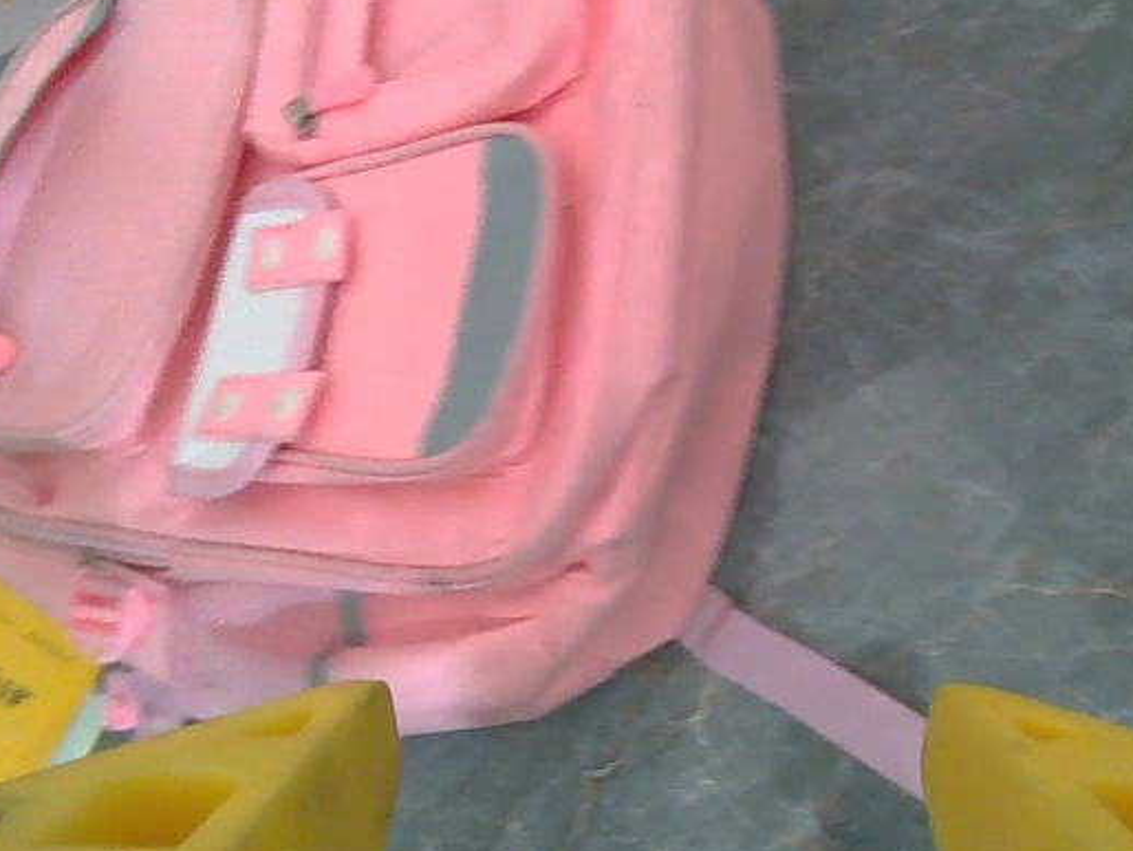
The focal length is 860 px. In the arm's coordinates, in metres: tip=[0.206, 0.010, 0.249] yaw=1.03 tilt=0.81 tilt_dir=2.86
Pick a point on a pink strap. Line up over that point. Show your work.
Pink strap: pixel (805, 682)
Going straight down, the gripper lands at: (829, 696)
Gap right in the picture ≈ -0.008 m
Gap up in the picture ≈ 0.004 m
Picture right, in the arm's axes = (cos(yaw), sin(yaw)) = (cos(1.03), sin(1.03)) = (0.515, 0.857)
Picture up, in the arm's axes = (-sin(yaw), cos(yaw)) = (-0.857, 0.515)
Move = gap right × picture right + gap up × picture up = -0.008 × (0.515, 0.857) + 0.004 × (-0.857, 0.515) = (-0.008, -0.005) m
New position = tip + move = (0.206, 0.010) + (-0.008, -0.005) = (0.198, 0.005) m
Length of the move = √((-0.008)² + (-0.005)²) = 0.009 m
Lined up before moving (within 0.02 m)? 0.009 < 0.02, so yes
